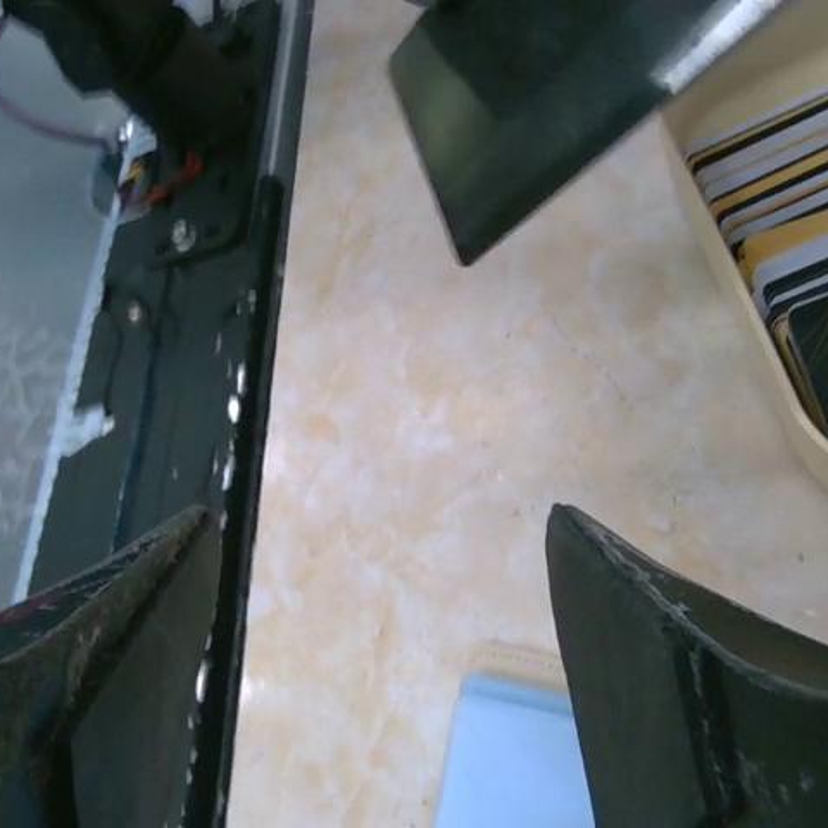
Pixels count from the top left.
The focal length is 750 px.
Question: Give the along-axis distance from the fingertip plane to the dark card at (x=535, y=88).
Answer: Close to 5.5 cm.

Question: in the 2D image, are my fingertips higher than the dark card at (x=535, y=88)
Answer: No.

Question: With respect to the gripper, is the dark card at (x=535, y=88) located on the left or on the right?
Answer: It's right for the dark card at (x=535, y=88).

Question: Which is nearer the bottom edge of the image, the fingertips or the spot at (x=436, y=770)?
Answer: The spot at (x=436, y=770) is closer to the bottom edge than the fingertips.

